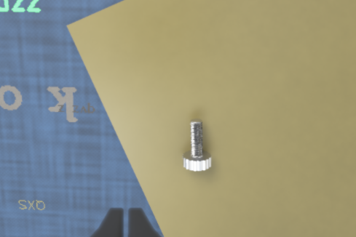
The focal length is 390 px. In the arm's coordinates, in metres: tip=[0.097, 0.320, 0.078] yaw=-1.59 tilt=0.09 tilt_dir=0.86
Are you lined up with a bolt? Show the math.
Bolt: at (196, 152)
Going straight down, the gripper lands at: (143, 88)
Error right in the image ≈ 0.028 m
Error up in the image ≈ -0.030 m
Image right, in the arm's axes = (cos(yaw), sin(yaw)) = (cos(-1.59), sin(-1.59)) = (-0.019, -1.000)
Image up, in the arm's axes = (-sin(yaw), cos(yaw)) = (1.000, -0.019)
Move = error right * image right + error up * image up = 0.028 * (-0.019, -1.000) + (-0.030) * (1.000, -0.019) = (-0.031, -0.027) m
Target = tip + move = (0.097, 0.320) + (-0.031, -0.027) = (0.066, 0.293) m
Distance to move = sqrt((-0.031)^2 + (-0.027)^2) = 0.041 m
Lined up (within 0.02 m)? 0.041 >= 0.02, so no
